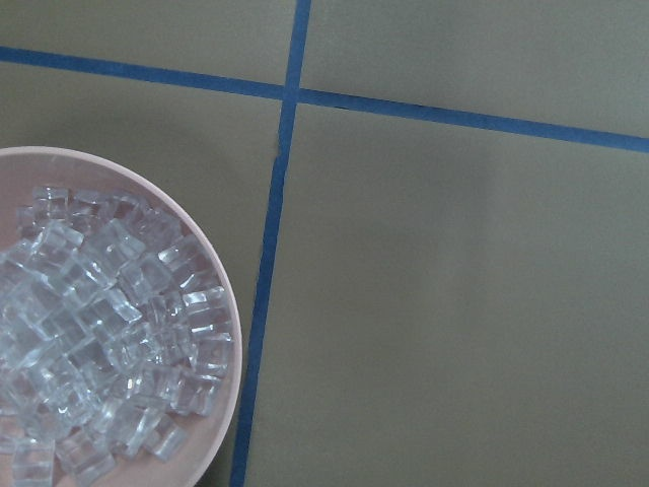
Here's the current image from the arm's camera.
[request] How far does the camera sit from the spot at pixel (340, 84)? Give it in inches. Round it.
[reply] ~13 in
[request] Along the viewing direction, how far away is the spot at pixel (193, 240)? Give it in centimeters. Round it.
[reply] ~26 cm
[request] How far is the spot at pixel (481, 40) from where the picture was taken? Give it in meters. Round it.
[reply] ~0.33 m
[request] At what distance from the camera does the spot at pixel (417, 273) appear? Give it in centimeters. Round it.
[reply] ~33 cm
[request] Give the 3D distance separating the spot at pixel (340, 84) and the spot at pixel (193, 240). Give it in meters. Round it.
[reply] ~0.15 m
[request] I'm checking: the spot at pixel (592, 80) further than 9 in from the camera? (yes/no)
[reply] yes
